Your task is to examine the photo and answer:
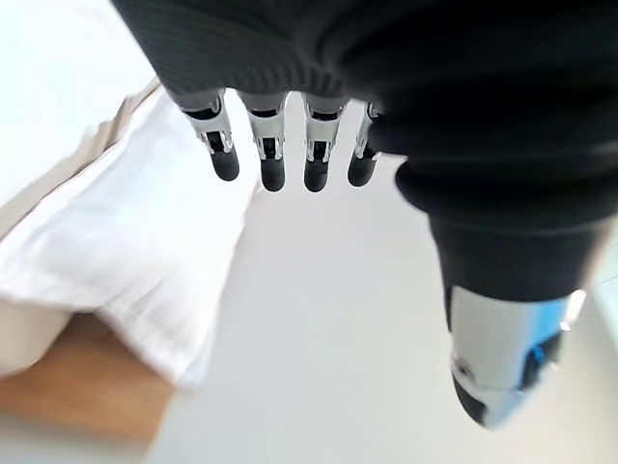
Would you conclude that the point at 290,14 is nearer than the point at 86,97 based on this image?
Yes

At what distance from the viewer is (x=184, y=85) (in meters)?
0.106

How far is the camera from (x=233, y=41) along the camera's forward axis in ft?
0.262

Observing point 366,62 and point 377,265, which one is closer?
point 366,62

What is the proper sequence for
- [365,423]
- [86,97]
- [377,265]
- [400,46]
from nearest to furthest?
[400,46]
[86,97]
[365,423]
[377,265]

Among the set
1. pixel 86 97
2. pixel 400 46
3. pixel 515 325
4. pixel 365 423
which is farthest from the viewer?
pixel 365 423

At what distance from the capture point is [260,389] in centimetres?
63.7

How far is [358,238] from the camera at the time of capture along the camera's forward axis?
89.8cm

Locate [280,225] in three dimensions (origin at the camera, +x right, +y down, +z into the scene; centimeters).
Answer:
(-10.0, -6.7, 85.8)

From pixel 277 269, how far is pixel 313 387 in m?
0.295

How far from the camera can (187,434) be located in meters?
0.572

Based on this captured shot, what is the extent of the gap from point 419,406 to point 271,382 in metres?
0.338

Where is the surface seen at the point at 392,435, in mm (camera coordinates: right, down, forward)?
(162, 394, 643)

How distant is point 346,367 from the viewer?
0.695 meters

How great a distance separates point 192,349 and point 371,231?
0.580 m

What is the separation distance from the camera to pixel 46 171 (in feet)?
1.111

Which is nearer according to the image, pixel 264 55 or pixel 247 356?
pixel 264 55

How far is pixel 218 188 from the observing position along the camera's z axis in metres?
0.643

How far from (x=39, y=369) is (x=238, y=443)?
383 millimetres

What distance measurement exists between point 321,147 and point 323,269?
2.113ft

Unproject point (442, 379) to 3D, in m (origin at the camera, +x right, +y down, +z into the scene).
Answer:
(0.306, 0.313, 0.731)

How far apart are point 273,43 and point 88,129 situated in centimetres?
43.1

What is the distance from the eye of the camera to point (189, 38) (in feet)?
0.269
